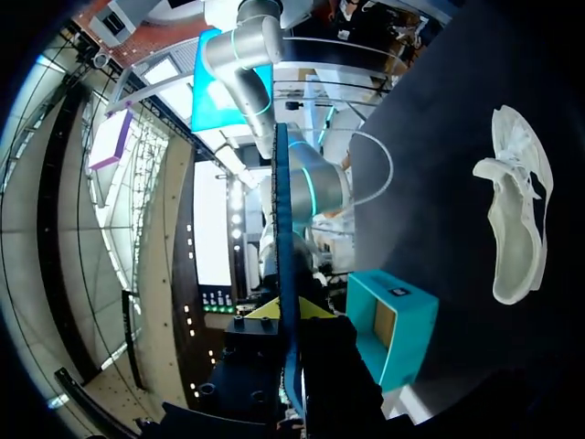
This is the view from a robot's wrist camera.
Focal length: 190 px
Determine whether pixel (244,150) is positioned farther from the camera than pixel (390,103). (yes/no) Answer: Yes
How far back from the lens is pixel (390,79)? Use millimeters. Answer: 1370
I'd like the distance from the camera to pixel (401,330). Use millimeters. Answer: 339
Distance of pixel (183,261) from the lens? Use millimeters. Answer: 6066
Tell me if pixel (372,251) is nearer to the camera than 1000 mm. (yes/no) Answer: Yes
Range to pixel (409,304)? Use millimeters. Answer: 367
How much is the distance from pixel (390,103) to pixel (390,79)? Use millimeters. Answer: 1539
